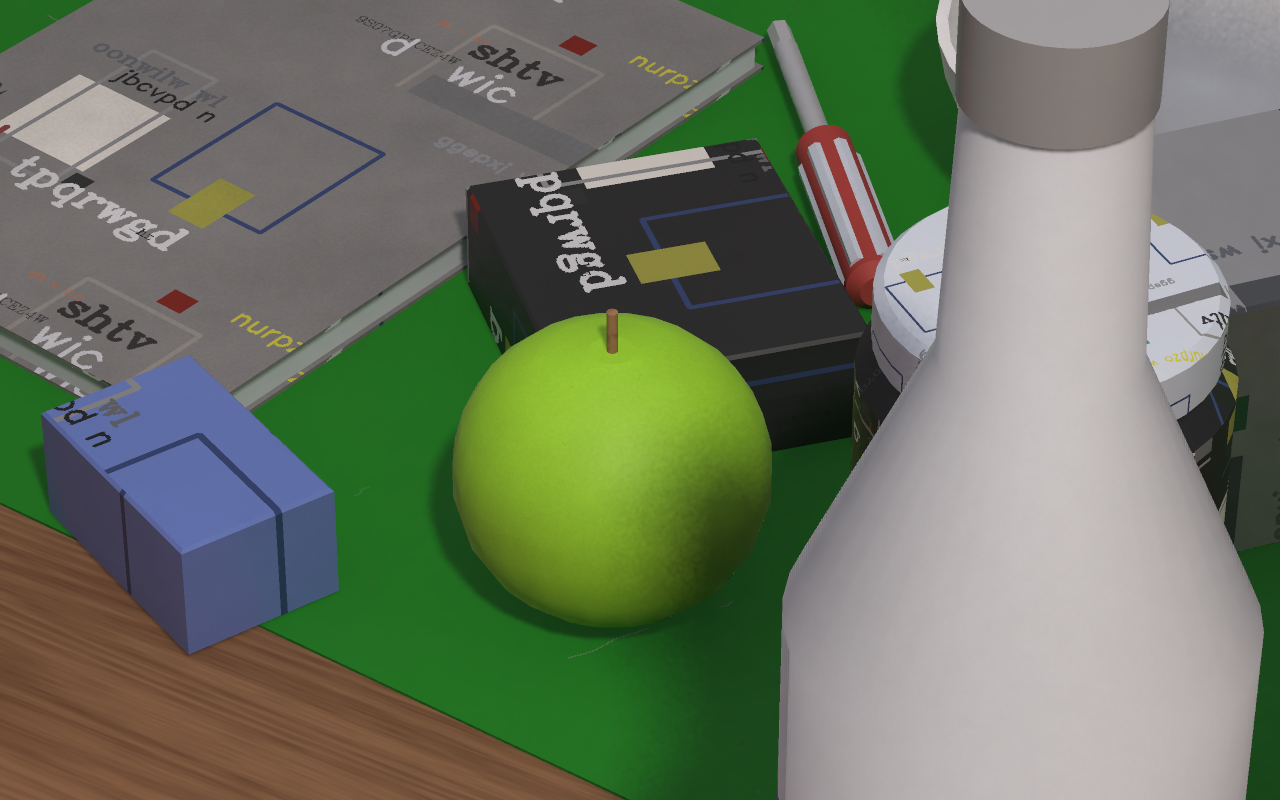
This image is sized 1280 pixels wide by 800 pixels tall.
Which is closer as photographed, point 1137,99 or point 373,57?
point 1137,99

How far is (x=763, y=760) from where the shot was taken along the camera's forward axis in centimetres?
97.1

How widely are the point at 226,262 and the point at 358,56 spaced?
0.319ft

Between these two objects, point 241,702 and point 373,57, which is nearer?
point 241,702

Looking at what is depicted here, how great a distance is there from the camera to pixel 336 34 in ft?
3.890

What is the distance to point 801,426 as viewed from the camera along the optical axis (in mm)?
1055

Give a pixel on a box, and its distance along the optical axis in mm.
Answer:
[190, 503], 994 mm

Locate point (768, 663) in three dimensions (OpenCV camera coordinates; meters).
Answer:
(0.028, 0.058, 0.997)

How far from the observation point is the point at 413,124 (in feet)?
3.778

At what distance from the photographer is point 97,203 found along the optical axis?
3.683 ft

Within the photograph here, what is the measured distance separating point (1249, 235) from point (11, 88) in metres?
0.338

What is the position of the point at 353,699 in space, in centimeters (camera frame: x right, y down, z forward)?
(-6.2, 6.5, 98.8)

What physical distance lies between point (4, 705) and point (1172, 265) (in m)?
0.282

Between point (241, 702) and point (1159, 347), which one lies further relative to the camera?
point (241, 702)

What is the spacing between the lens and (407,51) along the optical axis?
3.869 ft

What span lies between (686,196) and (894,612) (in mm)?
408

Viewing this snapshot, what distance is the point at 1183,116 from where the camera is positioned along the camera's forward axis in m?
1.164

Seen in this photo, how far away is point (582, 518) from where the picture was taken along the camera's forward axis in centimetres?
96.6
